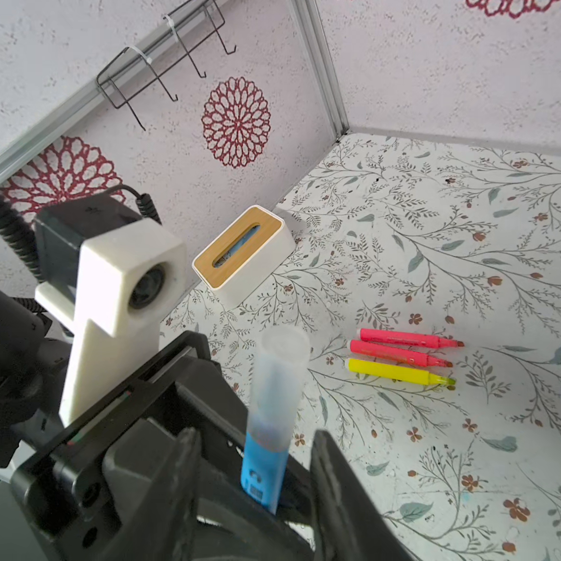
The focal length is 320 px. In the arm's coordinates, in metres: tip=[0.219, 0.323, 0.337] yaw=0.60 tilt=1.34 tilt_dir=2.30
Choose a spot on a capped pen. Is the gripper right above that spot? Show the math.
Capped pen: pixel (263, 468)
Where the gripper would land: (266, 459)
Offset right in the picture ≈ -0.004 m
Offset up in the picture ≈ 0.000 m
Picture right, in the arm's axes = (cos(yaw), sin(yaw)) = (cos(0.60), sin(0.60)) = (0.825, 0.565)
Picture up, in the arm's axes = (-sin(yaw), cos(yaw)) = (-0.565, 0.825)
Move = offset right · picture right + offset up · picture up = -0.004 · (0.825, 0.565) + 0.000 · (-0.565, 0.825) = (-0.003, -0.002) m
New position = tip + move = (0.219, 0.323) + (-0.003, -0.002) = (0.216, 0.321) m
Length of the move = √((-0.003)² + (-0.002)²) = 0.004 m
Lined up (within 0.02 m)? 0.004 < 0.02, so yes
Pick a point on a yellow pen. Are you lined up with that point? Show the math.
Yellow pen: pixel (398, 373)
Where the gripper would land: (266, 459)
Offset right in the picture ≈ 0.036 m
Offset up in the picture ≈ 0.168 m
Picture right, in the arm's axes = (cos(yaw), sin(yaw)) = (cos(0.60), sin(0.60)) = (0.825, 0.565)
Picture up, in the arm's axes = (-sin(yaw), cos(yaw)) = (-0.565, 0.825)
Move = offset right · picture right + offset up · picture up = 0.036 · (0.825, 0.565) + 0.168 · (-0.565, 0.825) = (-0.065, 0.159) m
New position = tip + move = (0.219, 0.323) + (-0.065, 0.159) = (0.154, 0.482) m
Length of the move = √((-0.065)² + 0.159²) = 0.172 m
Lined up (within 0.02 m)? 0.172 ≥ 0.02, so no
